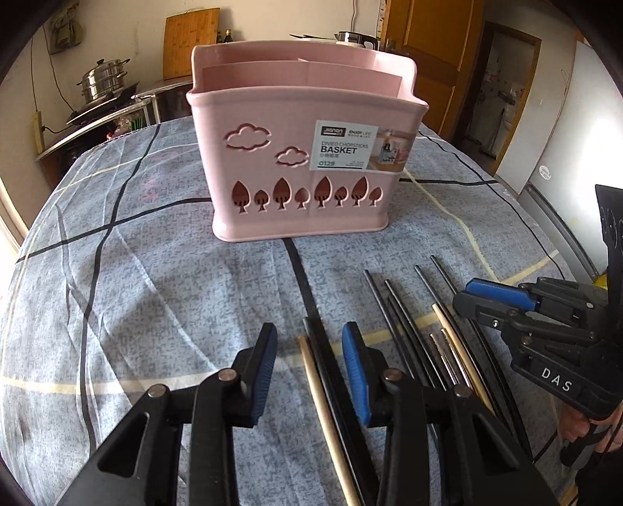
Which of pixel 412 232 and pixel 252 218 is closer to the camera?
pixel 252 218

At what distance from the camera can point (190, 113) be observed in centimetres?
100.6

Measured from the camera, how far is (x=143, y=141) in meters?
0.289

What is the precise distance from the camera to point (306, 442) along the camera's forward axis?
95 mm

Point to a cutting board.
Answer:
(190, 43)

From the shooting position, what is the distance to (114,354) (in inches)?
4.12

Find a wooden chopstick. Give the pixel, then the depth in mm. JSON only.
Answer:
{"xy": [323, 401], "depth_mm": 108}

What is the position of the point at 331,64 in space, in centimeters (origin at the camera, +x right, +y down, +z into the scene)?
(1.6, -13.8, 11.8)

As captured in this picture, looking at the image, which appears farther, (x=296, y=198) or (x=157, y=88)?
(x=157, y=88)

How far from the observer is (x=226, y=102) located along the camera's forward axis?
95 millimetres

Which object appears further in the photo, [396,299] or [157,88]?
[157,88]

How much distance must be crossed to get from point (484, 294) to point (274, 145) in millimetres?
171

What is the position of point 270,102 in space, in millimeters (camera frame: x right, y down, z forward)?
(-19, -84, 101)

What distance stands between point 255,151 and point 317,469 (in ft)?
0.568

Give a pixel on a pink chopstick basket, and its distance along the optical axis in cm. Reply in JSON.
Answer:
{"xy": [303, 164], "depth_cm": 13.7}

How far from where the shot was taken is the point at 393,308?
14.7 cm

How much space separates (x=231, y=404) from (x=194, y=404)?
0.012 metres

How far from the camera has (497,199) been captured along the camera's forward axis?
0.258 m

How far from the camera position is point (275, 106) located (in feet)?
0.338

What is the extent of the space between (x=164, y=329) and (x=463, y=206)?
306 mm

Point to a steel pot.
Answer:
(103, 80)
